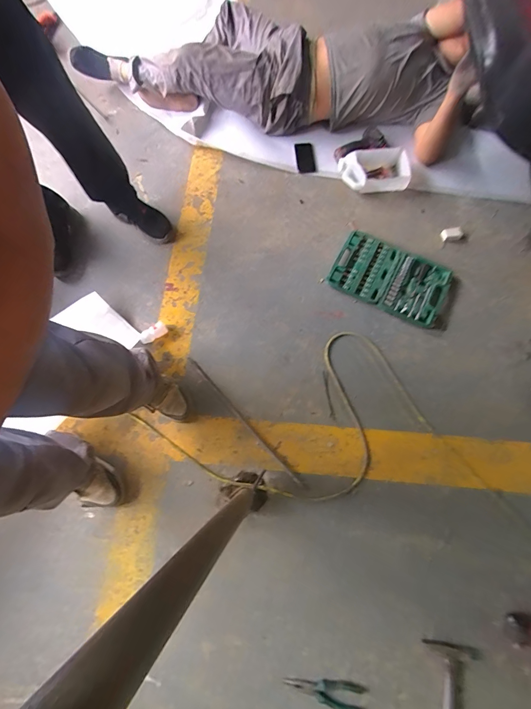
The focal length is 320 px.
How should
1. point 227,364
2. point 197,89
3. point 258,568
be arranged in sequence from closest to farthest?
point 258,568
point 227,364
point 197,89

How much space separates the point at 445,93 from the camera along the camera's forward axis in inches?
43.50

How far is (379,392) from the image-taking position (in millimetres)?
1020

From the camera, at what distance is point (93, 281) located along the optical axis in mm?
1142

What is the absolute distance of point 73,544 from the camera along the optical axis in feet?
2.937

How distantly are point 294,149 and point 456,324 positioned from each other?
3.032 ft

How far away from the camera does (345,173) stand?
1.213 m

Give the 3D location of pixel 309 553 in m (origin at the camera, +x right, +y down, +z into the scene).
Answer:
(0.120, 0.541, 0.881)

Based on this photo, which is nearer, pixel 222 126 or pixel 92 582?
pixel 92 582

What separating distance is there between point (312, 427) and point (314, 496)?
0.193 meters

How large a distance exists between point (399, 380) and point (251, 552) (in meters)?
0.672

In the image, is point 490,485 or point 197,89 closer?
point 490,485

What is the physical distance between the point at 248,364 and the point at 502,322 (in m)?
0.890

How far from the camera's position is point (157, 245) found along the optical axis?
116.8 cm

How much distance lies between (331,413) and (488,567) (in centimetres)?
55.5

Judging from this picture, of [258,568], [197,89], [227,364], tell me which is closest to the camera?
[258,568]

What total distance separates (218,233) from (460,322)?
0.911m

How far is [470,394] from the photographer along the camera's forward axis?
0.986 metres

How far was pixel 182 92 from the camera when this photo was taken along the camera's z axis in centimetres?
126.7

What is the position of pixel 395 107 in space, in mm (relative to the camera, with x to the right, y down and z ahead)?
(518, -983, 1286)

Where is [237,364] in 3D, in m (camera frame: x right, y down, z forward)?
(-0.090, 0.034, 1.055)

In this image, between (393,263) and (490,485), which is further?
(393,263)

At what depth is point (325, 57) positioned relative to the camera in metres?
1.171
